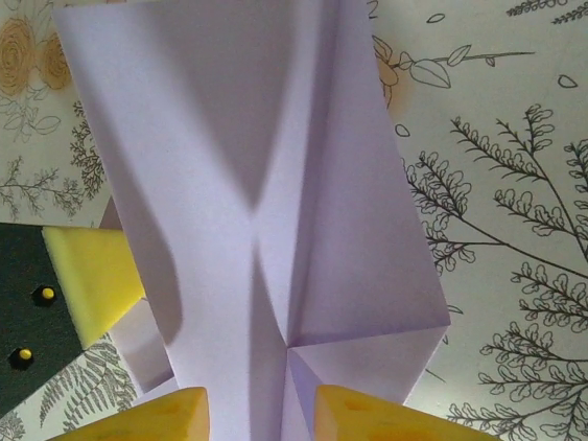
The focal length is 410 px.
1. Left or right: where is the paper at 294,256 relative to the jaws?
I'm going with right.
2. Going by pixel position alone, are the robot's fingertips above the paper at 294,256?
No.
